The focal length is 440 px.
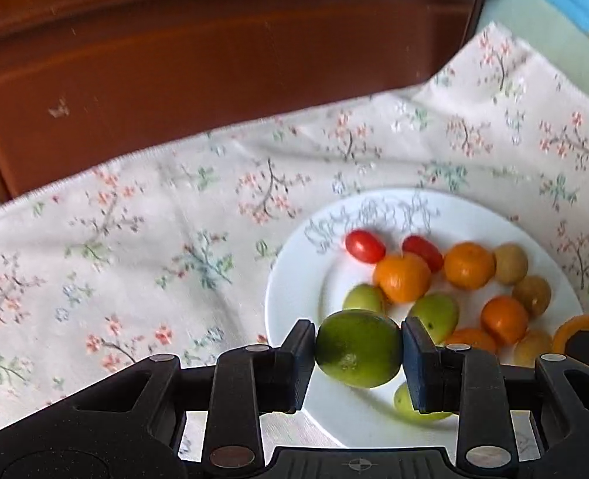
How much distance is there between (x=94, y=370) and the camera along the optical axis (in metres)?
0.227

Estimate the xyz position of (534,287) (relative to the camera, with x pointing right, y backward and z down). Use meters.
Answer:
(0.148, -0.242, 0.031)

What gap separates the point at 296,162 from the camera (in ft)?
1.085

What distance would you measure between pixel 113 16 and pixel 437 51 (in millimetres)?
299

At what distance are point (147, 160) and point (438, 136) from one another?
0.252 meters

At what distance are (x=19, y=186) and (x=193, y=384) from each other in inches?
11.11

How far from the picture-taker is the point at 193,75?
30.0 centimetres

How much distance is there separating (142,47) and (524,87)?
33.1cm

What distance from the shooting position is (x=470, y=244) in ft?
0.857

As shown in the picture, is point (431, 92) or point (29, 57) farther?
point (431, 92)

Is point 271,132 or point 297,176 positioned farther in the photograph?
point 271,132

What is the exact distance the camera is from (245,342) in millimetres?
244

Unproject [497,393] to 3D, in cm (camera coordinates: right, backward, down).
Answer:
(3.9, -7.7, 3.1)

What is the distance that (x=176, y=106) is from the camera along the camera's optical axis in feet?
1.026

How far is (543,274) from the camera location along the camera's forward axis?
0.882ft

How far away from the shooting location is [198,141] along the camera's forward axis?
0.335 metres

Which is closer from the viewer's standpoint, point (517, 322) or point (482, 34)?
point (517, 322)

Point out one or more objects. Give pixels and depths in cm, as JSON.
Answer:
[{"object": "floral cloth", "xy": [67, 260], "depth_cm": 27.1}, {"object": "lime-green fruit", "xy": [358, 347], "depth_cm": 13.9}, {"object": "wooden cabinet", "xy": [219, 53], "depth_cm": 29.5}, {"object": "white plate", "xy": [297, 286], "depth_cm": 25.6}]
